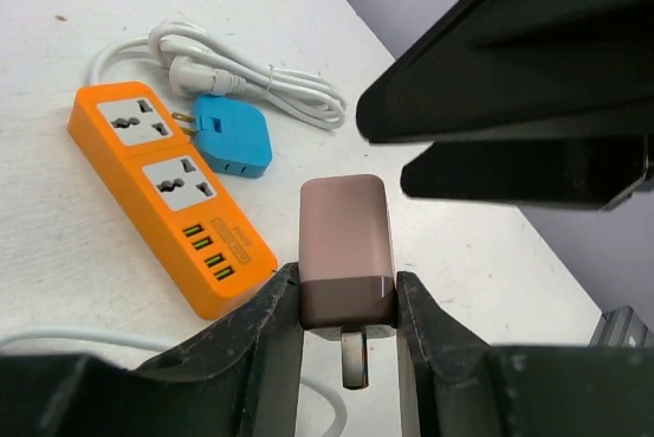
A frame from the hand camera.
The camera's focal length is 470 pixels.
For grasp planning: is the width of the small blue adapter more than 7.3 centimeters? True or false?
False

Give the horizontal direction the orange power strip has to move in to be centred in the image.
Right

